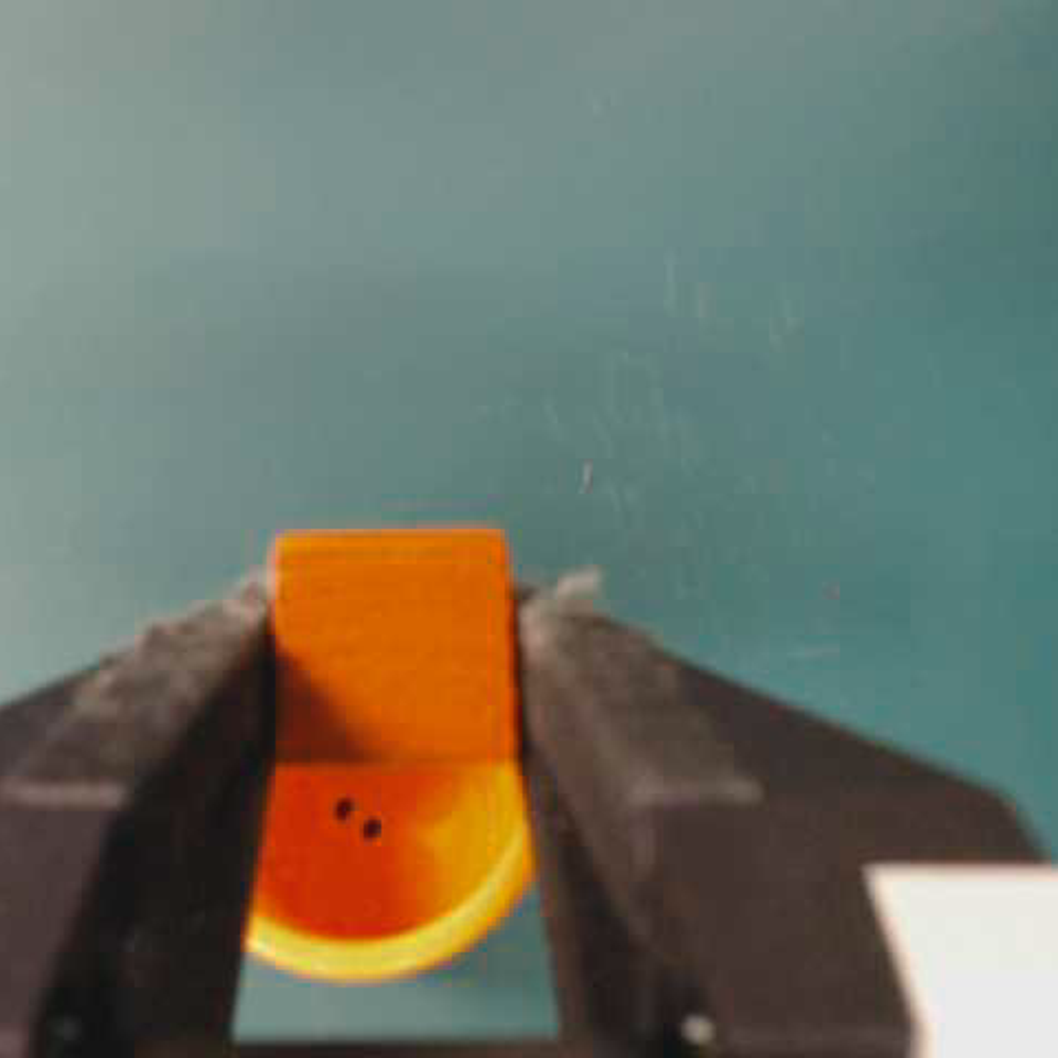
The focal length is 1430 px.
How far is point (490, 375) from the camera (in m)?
0.279
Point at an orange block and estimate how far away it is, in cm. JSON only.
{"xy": [395, 618], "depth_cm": 14.1}
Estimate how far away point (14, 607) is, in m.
0.266
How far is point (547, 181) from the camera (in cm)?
29.0
